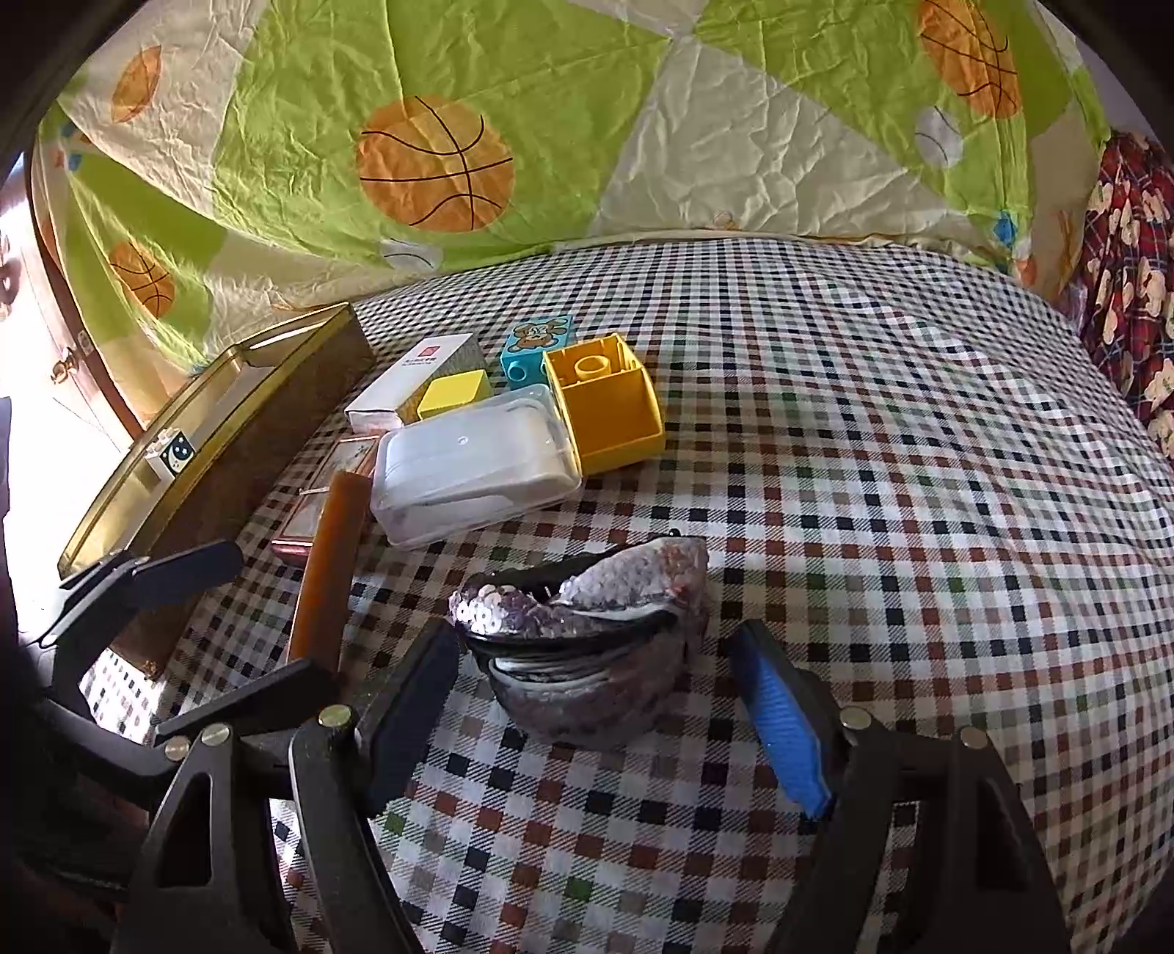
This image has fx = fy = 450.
How far is the big yellow block at x=606, y=407 from where the picture was taken?
15.2 centimetres

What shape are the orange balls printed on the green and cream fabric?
Round

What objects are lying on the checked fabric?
A sequined pouch, a clear plastic container, toy blocks, a white box, a gold tray-like box, a flat pinkish case and a brown stick-like object

Ignore everything else; how wide is the big yellow block at x=606, y=407?
3.3 centimetres

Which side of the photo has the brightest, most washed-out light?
The left side is the brightest and looks washed out.

